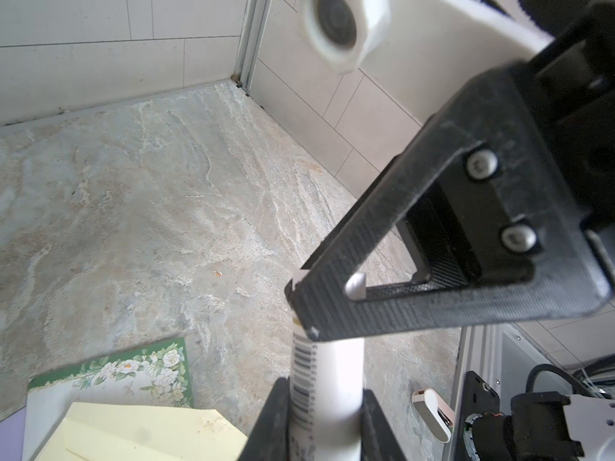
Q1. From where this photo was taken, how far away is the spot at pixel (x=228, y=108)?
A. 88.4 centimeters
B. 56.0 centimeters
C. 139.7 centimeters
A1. B

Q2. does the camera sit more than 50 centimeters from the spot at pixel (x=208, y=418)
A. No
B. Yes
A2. A

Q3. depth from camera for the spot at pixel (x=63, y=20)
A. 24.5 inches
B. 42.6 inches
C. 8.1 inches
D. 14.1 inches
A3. D

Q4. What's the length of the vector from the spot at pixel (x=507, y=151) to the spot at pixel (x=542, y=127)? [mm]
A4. 11 millimeters

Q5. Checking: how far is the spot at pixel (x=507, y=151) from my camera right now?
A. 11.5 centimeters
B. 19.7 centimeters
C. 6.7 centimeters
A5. C

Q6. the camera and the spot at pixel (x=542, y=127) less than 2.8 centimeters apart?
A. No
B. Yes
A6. A

